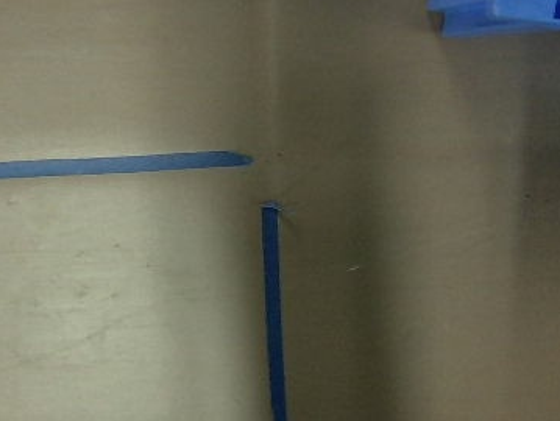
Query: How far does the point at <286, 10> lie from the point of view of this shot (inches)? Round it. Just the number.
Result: 17
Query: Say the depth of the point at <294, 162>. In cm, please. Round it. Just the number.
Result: 45
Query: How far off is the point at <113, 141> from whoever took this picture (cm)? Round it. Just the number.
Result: 43
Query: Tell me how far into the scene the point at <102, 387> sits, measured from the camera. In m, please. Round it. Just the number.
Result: 0.46
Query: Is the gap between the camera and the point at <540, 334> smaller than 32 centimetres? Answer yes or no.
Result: no
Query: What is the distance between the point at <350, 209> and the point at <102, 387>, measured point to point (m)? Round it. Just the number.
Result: 0.20
